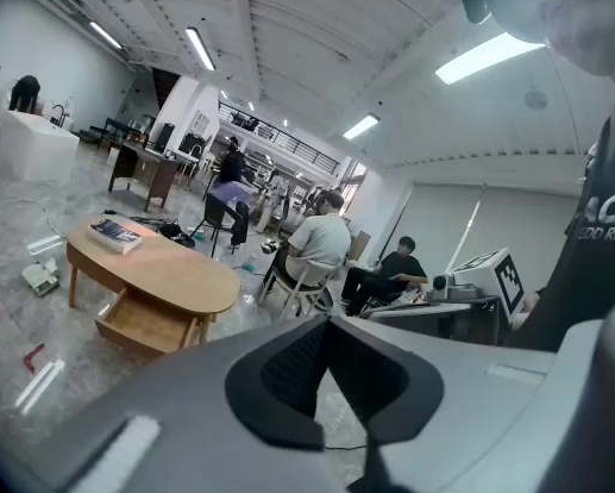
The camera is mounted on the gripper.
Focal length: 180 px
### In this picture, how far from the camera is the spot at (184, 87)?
Approx. 3.34 m.

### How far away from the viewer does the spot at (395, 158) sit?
Approx. 3.70 m.

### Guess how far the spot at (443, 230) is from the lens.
Approx. 2.63 m.

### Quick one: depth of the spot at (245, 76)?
Approx. 2.83 m.

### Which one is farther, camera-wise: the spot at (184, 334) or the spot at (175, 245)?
The spot at (175, 245).

